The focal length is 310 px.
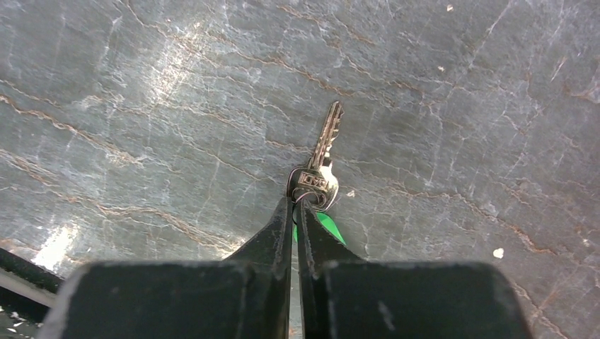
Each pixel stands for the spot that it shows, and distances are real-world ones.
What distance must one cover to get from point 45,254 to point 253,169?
110mm

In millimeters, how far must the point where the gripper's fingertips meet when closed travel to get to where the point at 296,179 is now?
13

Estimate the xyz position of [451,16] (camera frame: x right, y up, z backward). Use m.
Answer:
(0.069, 0.070, -0.137)

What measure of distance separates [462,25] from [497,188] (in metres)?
0.086

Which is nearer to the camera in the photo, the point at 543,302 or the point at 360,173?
the point at 360,173

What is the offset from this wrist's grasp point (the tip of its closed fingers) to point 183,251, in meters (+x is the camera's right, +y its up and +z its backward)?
(-0.056, -0.024, -0.005)

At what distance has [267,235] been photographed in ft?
0.321

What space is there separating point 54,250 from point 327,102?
0.150 meters

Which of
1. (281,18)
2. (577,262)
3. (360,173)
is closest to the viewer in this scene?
(281,18)

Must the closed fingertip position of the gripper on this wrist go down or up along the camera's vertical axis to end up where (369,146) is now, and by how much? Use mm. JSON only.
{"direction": "up", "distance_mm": 29}

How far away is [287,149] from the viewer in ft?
0.478

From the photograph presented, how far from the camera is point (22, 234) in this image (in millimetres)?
143

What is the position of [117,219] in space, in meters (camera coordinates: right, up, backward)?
(-0.088, -0.024, -0.146)

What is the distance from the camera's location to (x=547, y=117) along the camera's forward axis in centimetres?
15.5

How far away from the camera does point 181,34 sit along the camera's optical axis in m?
0.128

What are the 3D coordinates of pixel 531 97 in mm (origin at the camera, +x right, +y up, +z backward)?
(117, 36, -151)

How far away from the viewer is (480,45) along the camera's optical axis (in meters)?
0.142

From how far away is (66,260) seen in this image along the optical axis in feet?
0.490

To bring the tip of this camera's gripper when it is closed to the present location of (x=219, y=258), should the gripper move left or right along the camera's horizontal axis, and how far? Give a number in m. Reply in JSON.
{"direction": "left", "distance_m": 0.039}

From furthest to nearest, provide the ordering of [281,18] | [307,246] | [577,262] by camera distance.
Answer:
[577,262] > [281,18] > [307,246]

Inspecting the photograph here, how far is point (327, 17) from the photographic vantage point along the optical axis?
0.132m

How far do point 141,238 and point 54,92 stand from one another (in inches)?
2.95

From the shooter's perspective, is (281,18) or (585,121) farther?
(585,121)

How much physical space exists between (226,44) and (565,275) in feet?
0.769

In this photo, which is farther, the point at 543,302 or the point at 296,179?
the point at 543,302

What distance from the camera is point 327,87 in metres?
0.140

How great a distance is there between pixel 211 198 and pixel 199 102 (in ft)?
0.152
